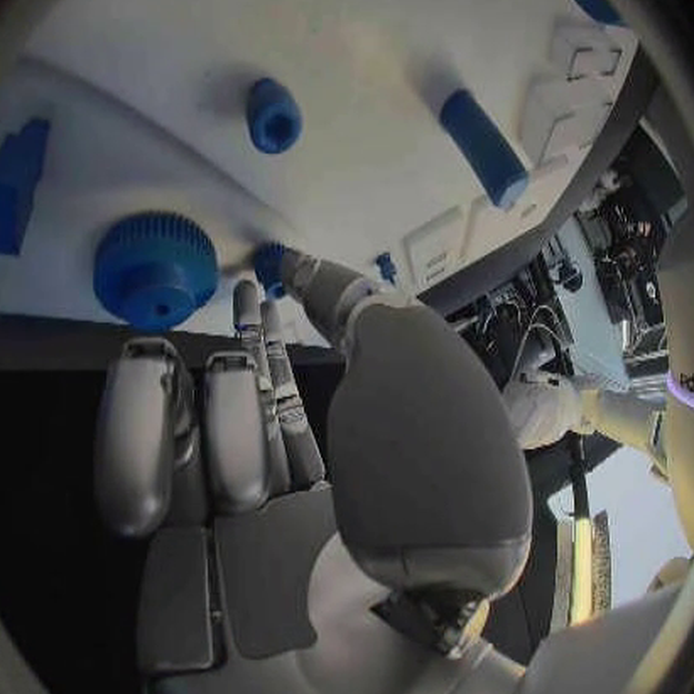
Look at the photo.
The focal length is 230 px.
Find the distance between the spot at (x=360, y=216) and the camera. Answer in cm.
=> 13.2
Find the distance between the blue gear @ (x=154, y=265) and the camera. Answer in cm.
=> 7.1
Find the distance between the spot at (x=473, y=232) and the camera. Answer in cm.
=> 20.1
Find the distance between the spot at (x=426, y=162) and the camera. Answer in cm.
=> 10.7
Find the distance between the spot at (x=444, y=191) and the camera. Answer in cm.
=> 13.8
